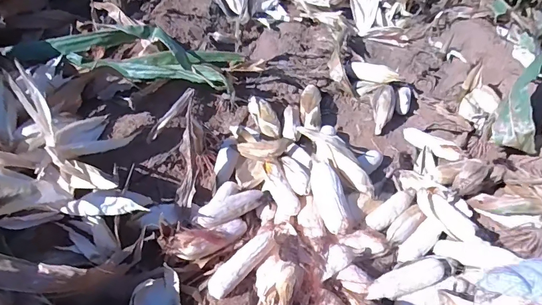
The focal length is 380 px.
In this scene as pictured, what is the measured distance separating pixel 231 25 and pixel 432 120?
0.94 metres

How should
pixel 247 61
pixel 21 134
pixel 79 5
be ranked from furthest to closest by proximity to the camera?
pixel 79 5, pixel 247 61, pixel 21 134

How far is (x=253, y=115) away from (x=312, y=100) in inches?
7.92

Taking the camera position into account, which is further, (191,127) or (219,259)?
(191,127)

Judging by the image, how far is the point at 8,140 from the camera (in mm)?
946

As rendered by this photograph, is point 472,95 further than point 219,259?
Yes

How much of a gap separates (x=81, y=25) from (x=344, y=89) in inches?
39.50

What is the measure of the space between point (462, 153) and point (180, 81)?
90.2cm

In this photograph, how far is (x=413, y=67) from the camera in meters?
1.58

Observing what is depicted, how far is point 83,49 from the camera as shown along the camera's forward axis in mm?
1240

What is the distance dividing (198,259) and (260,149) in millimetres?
350

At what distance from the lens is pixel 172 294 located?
2.703 feet

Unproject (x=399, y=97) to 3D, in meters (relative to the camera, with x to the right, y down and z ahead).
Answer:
(0.456, -0.193, 1.360)

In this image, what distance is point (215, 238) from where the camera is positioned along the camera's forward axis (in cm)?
87.9

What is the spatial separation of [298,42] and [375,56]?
33.8 centimetres

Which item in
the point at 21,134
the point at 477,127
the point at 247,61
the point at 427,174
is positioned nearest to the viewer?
the point at 21,134

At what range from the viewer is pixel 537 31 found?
146.8cm

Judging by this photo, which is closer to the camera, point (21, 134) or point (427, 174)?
point (21, 134)

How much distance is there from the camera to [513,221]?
39.20 inches

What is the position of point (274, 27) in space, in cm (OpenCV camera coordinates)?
(1.4, -56.6, 173.3)

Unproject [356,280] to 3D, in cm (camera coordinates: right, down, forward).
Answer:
(19.2, 28.6, 85.8)

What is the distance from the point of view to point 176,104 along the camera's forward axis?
3.487 ft

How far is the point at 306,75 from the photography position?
1.43 m
